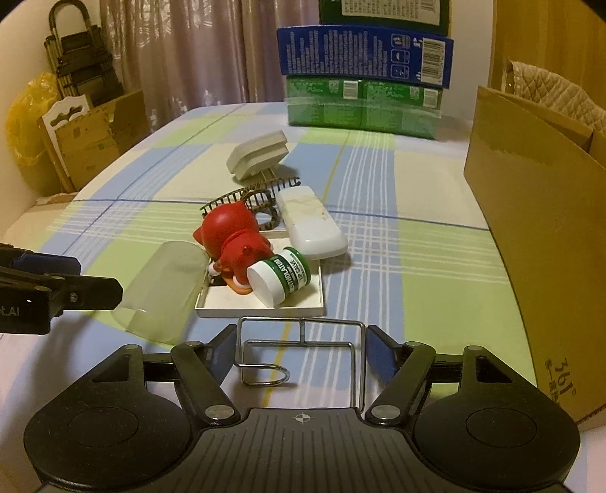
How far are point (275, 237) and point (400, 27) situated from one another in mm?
379

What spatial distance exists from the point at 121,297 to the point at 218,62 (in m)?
1.583

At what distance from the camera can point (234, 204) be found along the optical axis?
21.8 centimetres

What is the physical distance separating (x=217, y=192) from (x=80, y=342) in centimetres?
22.2

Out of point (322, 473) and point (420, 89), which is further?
point (420, 89)

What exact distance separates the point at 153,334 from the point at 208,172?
25.2 cm

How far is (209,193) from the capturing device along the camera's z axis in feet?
1.036

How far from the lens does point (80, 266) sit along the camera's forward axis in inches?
6.86

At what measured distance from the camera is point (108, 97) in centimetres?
127.8

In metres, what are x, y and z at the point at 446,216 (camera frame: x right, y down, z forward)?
(0.148, -0.046, 0.263)

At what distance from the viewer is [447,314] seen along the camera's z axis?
180mm

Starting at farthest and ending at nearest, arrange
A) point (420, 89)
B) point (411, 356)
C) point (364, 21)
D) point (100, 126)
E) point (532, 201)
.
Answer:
point (100, 126)
point (420, 89)
point (364, 21)
point (532, 201)
point (411, 356)

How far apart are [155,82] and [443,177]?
1.755 m

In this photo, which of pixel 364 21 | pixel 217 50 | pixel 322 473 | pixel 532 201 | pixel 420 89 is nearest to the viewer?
pixel 322 473

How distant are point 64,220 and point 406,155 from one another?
0.520 meters

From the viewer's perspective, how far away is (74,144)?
0.860 metres

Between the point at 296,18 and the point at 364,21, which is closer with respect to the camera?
the point at 364,21

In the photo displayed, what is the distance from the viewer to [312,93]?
16.32 inches

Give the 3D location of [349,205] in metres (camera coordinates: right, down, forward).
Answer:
(0.047, -0.057, 0.281)

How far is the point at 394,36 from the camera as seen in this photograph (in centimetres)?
31.2

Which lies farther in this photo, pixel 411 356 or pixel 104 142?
pixel 104 142

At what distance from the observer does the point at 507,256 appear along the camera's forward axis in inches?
7.94

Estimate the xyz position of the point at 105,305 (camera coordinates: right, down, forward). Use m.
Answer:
(-0.110, 0.024, 0.130)
